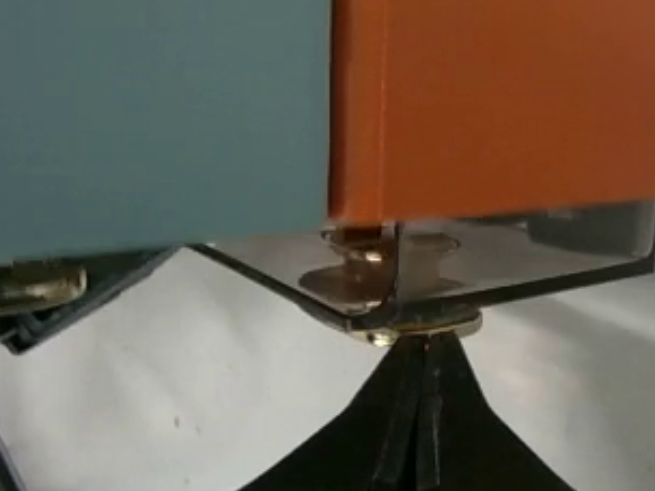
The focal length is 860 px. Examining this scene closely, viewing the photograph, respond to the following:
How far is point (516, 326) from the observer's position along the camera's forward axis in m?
0.196

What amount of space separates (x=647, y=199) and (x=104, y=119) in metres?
0.098

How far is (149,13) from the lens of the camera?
0.308 feet

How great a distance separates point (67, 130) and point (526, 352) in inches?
5.08

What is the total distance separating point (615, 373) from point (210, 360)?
21.8 centimetres

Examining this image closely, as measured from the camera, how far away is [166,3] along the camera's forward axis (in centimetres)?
9.4

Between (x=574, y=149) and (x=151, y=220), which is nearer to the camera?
(x=151, y=220)

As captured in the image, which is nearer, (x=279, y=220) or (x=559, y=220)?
(x=279, y=220)

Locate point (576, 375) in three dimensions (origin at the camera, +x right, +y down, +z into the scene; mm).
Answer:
(54, 28, 180)

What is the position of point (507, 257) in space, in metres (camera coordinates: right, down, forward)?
(0.031, 0.002, 0.143)

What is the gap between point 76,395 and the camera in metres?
0.552

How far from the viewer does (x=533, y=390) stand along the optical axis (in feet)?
0.631

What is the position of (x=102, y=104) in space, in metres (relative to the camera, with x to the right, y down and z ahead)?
(-0.023, -0.015, 0.094)

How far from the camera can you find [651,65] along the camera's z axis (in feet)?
0.443

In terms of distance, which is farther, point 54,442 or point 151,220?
point 54,442

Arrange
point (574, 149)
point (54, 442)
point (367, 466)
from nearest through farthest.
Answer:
point (367, 466) < point (574, 149) < point (54, 442)

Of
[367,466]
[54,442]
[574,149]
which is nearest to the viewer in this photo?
[367,466]

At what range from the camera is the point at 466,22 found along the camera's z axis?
0.114 metres

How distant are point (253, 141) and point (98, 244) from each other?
21mm

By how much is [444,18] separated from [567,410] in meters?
0.104

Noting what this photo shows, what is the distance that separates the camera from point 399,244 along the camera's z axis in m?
0.132

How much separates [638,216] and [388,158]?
6.2cm

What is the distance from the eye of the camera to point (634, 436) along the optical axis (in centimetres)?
16.6
